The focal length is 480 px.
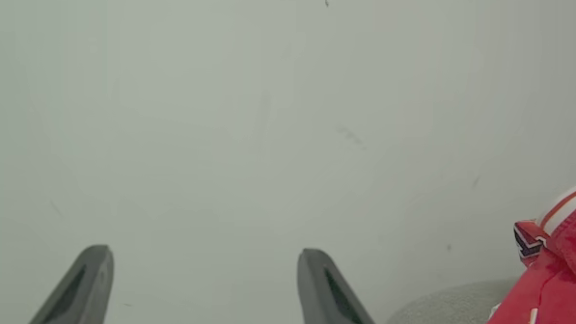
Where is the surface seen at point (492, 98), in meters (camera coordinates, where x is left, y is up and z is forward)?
(-0.246, 0.074, 0.638)

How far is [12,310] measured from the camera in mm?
694

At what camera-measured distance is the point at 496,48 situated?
0.621 meters

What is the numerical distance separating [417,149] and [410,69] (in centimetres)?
10.1

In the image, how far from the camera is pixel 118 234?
0.665 metres

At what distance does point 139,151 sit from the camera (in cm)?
63.5

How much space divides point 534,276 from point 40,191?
0.609m

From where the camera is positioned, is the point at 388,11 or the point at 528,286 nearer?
the point at 528,286

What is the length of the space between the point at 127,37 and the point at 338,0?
25.9 centimetres

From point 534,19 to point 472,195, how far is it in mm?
218

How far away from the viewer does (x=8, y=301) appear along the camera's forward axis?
69.1 centimetres

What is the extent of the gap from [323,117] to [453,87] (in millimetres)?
159

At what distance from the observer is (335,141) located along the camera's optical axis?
2.113 feet

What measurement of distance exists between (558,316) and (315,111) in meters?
0.387

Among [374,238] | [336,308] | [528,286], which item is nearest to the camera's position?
[336,308]

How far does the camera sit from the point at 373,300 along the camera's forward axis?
0.712 m

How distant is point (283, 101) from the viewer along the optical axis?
627mm

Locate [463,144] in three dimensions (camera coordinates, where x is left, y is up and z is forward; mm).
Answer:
(-220, 20, 652)

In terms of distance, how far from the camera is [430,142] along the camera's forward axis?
2.131 feet

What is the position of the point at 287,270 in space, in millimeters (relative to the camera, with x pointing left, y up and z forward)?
(2, -160, 693)

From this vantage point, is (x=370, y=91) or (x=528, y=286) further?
(x=370, y=91)

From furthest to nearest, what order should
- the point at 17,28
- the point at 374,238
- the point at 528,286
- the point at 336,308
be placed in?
the point at 374,238 > the point at 17,28 > the point at 528,286 > the point at 336,308

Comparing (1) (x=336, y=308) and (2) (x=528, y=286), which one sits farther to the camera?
(2) (x=528, y=286)
